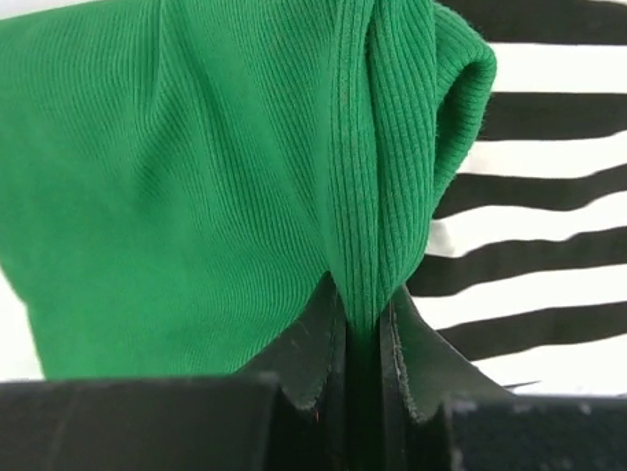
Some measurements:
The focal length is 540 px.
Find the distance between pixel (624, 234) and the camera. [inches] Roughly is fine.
approximately 10 inches

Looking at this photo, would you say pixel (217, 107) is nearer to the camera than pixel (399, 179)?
no

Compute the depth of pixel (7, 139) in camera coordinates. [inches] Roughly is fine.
approximately 7 inches

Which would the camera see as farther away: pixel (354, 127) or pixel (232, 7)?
pixel (232, 7)

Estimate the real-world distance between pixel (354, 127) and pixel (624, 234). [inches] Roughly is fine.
approximately 8 inches

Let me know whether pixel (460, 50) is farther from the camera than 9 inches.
no

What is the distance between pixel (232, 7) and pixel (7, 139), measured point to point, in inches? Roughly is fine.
approximately 4 inches

